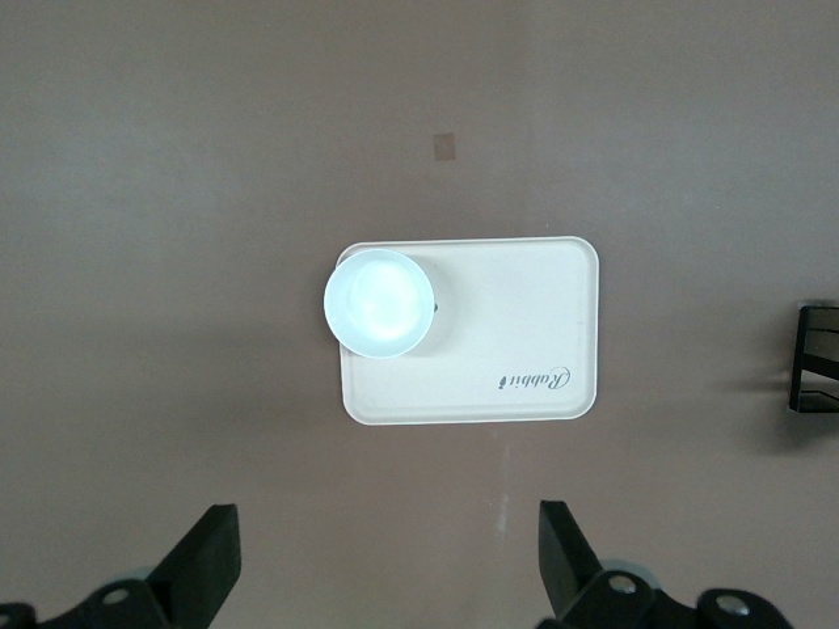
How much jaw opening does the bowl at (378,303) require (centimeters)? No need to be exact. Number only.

12

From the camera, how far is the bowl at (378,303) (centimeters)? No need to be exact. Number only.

58

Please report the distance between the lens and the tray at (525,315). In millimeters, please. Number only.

604

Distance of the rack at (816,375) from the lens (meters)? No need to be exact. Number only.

0.61

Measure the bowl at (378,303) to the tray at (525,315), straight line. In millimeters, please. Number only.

174

